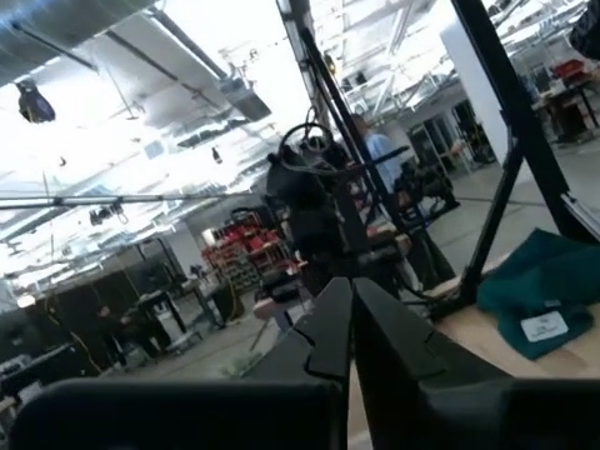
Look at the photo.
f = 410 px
Operator: Is the point at (246, 19) less than 2.3 m out from the lens?
(A) Yes
(B) No
Robot: (B) No
Operator: From the point at (80, 345), how far is the point at (108, 99)?
(A) 4.0 m
(B) 2.6 m
Robot: (B) 2.6 m
Operator: From where this photo was taken, how far away is the point at (108, 99)?
(A) 2.6 m
(B) 1.6 m
(C) 4.2 m
Robot: (C) 4.2 m
Operator: Taking the point at (599, 296) as the reference, how far behind it is the point at (80, 345) in depth?
(A) 1.5 m
(B) 3.9 m
(C) 2.4 m
Robot: (B) 3.9 m
Operator: If I'm looking through this camera, how far away is the point at (395, 93)?
(A) 3.5 m
(B) 2.5 m
(C) 5.0 m
(D) 7.0 m
Robot: (C) 5.0 m
Operator: Say how far the point at (599, 296) is from the point at (395, 93).
(A) 0.5 m
(B) 4.8 m
(C) 2.2 m
(D) 1.0 m
Robot: (B) 4.8 m
Operator: Tell me how far into the scene the point at (223, 180) sits, measured from the camera.
(A) 8.0 m
(B) 5.3 m
Robot: (B) 5.3 m
Operator: How far is the point at (246, 19) away from the point at (223, 180)?
(A) 4.0 m
(B) 2.0 m
(C) 15.8 m
(D) 8.0 m
Robot: (B) 2.0 m
